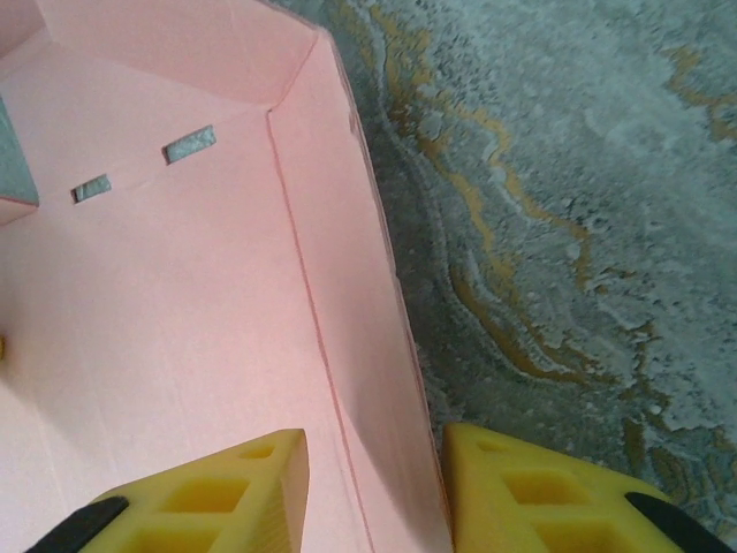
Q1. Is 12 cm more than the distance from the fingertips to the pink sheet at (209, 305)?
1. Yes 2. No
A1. 1

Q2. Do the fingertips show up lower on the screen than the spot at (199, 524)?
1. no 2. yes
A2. 1

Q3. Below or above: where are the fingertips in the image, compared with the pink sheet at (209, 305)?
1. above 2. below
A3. 2

